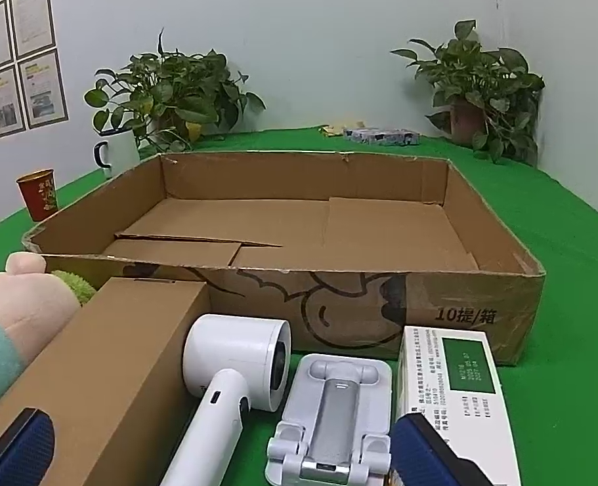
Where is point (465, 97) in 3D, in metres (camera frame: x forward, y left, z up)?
(0.991, -0.466, 0.401)

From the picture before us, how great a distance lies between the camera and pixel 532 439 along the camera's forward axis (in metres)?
0.206

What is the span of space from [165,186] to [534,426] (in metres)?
0.582

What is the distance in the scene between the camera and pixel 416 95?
1235 mm

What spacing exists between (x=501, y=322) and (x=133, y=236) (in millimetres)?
410

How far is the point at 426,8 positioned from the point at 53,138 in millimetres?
1463

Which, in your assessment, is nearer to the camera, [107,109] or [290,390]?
[290,390]

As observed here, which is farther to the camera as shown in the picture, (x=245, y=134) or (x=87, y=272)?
(x=245, y=134)

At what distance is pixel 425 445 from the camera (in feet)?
0.291

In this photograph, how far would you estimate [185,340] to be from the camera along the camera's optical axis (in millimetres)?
226

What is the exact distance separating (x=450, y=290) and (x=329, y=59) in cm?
114.6

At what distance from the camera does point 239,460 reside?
0.655 feet

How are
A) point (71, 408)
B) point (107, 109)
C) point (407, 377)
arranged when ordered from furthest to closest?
1. point (107, 109)
2. point (407, 377)
3. point (71, 408)

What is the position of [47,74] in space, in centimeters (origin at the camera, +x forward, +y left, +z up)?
(126.9, 94.0, 70.9)

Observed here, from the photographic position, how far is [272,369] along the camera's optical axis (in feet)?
0.693

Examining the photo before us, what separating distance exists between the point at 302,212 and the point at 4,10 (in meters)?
1.637

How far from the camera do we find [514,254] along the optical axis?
302 millimetres

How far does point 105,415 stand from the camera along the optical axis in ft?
0.510

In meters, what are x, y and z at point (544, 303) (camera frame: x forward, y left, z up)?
(0.352, -0.252, -0.051)

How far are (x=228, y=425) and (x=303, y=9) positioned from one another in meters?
1.286

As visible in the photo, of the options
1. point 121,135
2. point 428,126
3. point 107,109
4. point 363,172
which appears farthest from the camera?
point 428,126

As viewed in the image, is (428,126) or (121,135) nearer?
(121,135)

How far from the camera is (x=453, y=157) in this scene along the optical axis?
0.966 m
